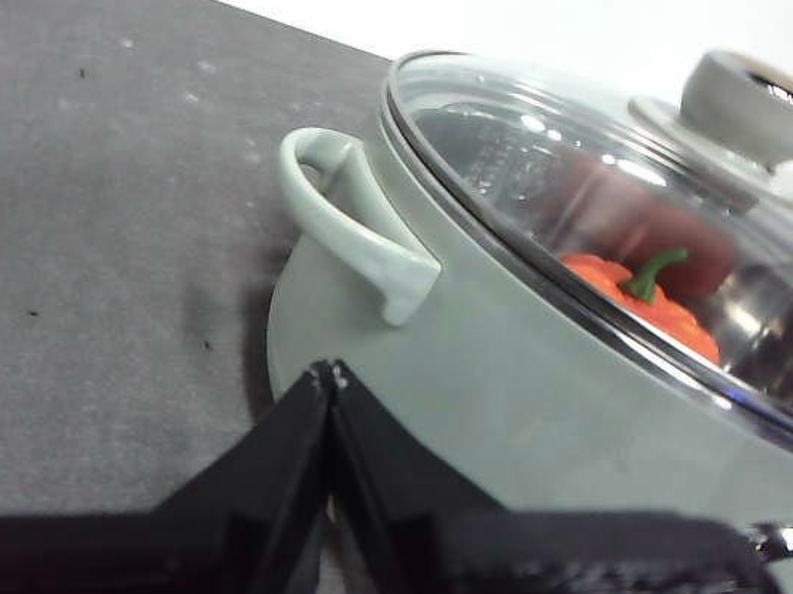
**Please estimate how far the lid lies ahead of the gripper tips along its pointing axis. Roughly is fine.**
approximately 20 centimeters

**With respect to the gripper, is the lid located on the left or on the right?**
right

